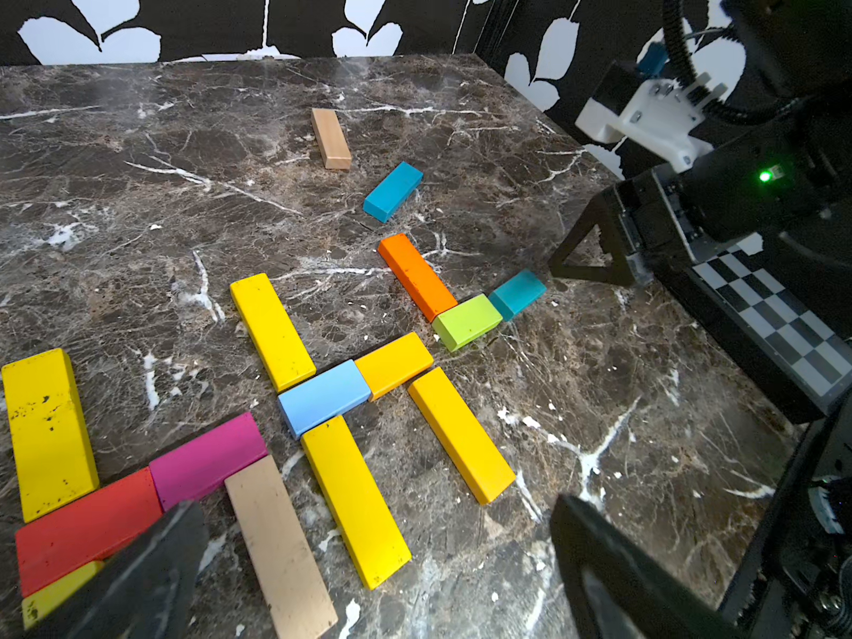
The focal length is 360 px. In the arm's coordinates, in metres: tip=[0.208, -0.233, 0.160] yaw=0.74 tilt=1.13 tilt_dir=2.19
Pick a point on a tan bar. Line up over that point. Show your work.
Tan bar: pixel (280, 547)
Going straight down, the gripper lands at: (315, 557)
Error right in the image ≈ -0.019 m
Error up in the image ≈ 0.004 m
Image right, in the arm's axes = (cos(yaw), sin(yaw)) = (cos(0.74), sin(0.74)) = (0.738, 0.674)
Image up, in the arm's axes = (-sin(yaw), cos(yaw)) = (-0.674, 0.738)
Move = error right × image right + error up × image up = -0.019 × (0.738, 0.674) + 0.004 × (-0.674, 0.738) = (-0.017, -0.010) m
New position = tip + move = (0.208, -0.233) + (-0.017, -0.010) = (0.191, -0.243) m
Distance to move = √((-0.017)² + (-0.010)²) = 0.01972 m
Lined up before moving (within 0.02 m)? 0.01972 < 0.02, so yes
